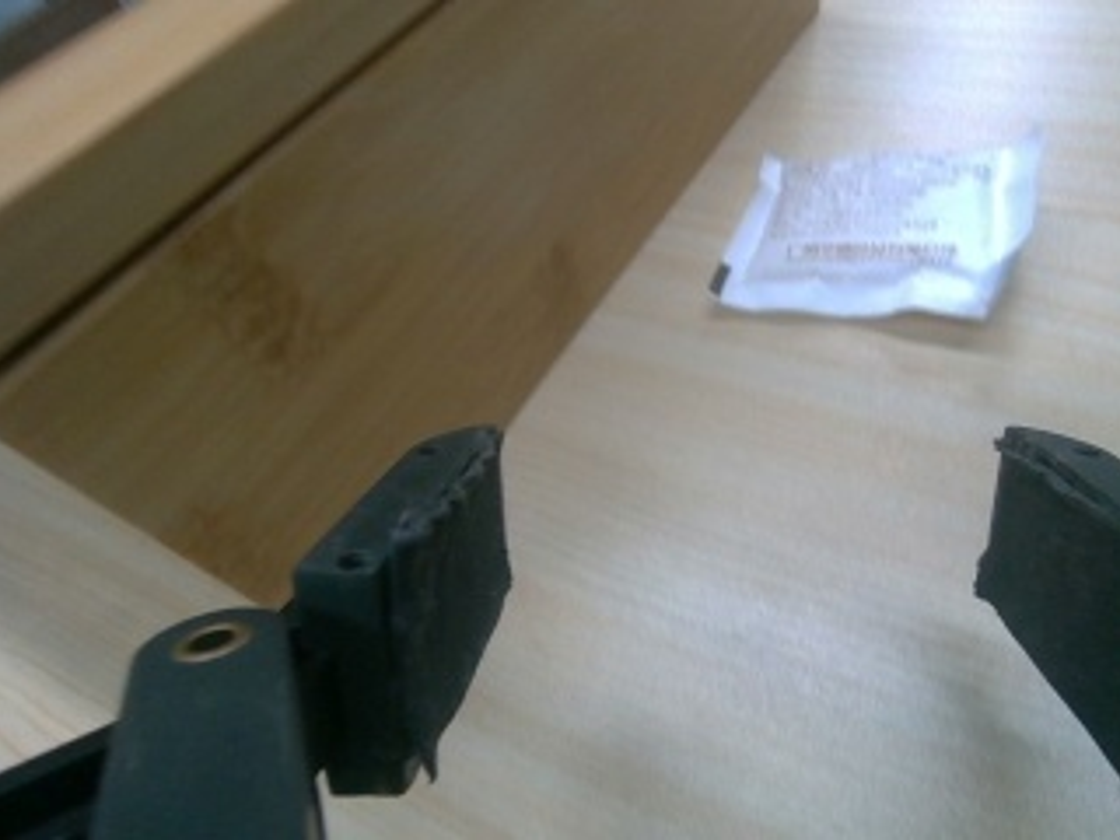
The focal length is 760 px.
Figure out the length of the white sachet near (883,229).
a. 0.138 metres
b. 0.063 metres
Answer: b. 0.063 metres
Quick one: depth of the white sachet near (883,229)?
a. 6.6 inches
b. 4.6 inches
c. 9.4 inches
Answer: a. 6.6 inches
